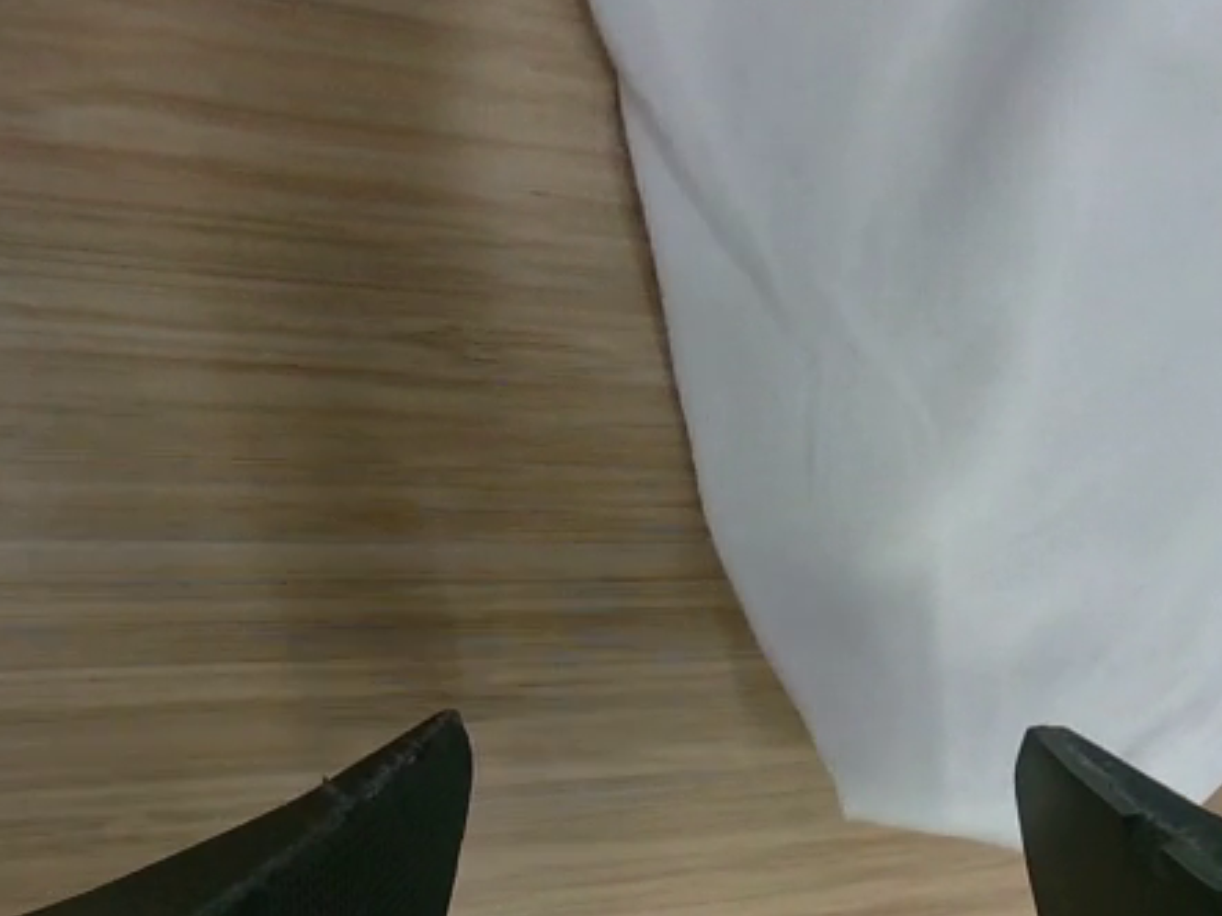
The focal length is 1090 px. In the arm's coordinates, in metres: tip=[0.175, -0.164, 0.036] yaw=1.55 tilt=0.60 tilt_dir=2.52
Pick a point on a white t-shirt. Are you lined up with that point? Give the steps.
White t-shirt: at (1162, 315)
Where the gripper would land, going straight down: (698, 677)
Gap right in the image ≈ 0.077 m
Gap up in the image ≈ 0.053 m
Image right, in the arm's axes = (cos(yaw), sin(yaw)) = (cos(1.55), sin(1.55)) = (0.021, 1.000)
Image up, in the arm's axes = (-sin(yaw), cos(yaw)) = (-1.000, 0.021)
Move = gap right × image right + gap up × image up = 0.077 × (0.021, 1.000) + 0.053 × (-1.000, 0.021) = (-0.051, 0.078) m
Goal = tip + move = (0.175, -0.164) + (-0.051, 0.078) = (0.124, -0.086) m
Distance to move = √((-0.051)² + 0.078²) = 0.093 m
Lined up (within 0.02 m)? 0.093 ≥ 0.02, so no
